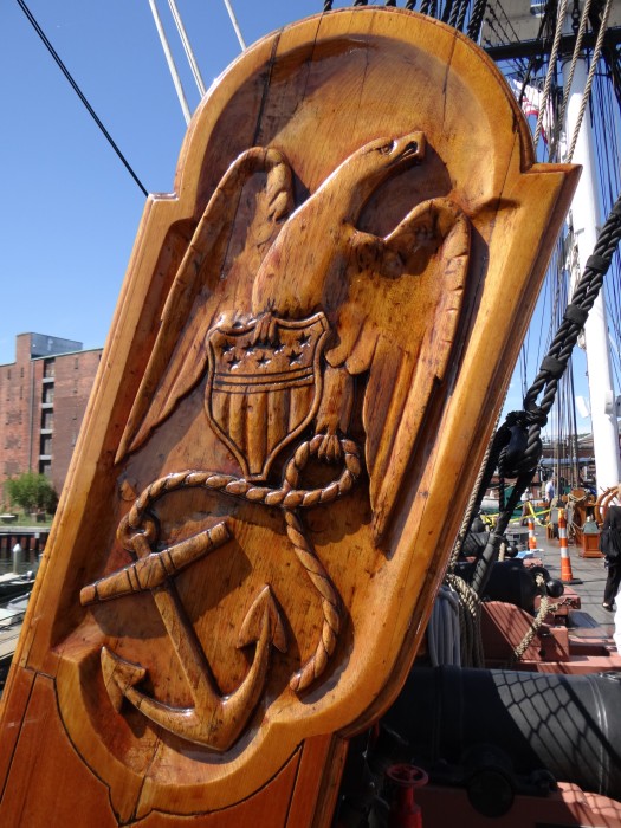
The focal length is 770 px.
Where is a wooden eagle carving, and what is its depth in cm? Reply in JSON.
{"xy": [327, 280], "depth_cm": 91.7}
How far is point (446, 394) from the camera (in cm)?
88.4
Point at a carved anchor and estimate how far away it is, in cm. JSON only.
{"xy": [206, 698], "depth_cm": 88.7}
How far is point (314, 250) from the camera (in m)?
0.920
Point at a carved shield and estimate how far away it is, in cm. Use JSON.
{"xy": [264, 388], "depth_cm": 91.8}
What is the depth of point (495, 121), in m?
0.875
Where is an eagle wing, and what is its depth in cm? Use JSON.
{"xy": [402, 336], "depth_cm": 90.0}
